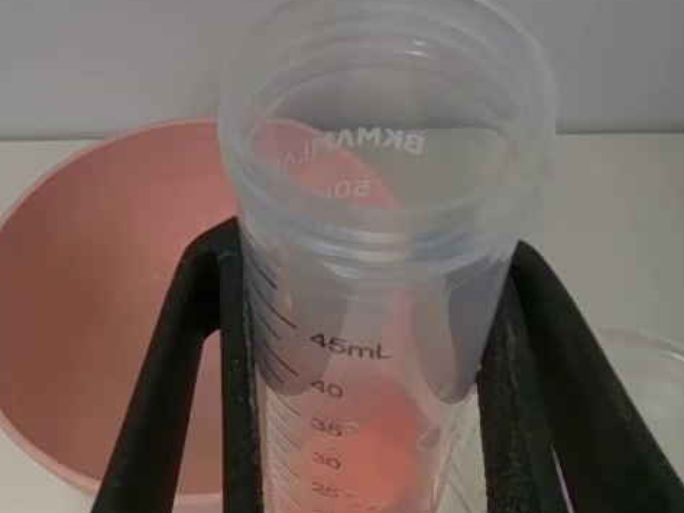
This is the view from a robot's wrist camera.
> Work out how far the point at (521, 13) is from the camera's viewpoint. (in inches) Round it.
15 inches
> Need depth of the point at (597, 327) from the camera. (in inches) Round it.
15 inches
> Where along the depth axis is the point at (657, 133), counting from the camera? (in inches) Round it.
17 inches
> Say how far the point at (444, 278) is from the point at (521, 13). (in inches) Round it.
12 inches
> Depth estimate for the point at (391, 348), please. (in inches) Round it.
4 inches
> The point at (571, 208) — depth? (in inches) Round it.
16 inches
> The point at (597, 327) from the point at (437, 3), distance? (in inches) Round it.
12 inches
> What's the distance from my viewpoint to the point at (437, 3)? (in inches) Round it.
4 inches
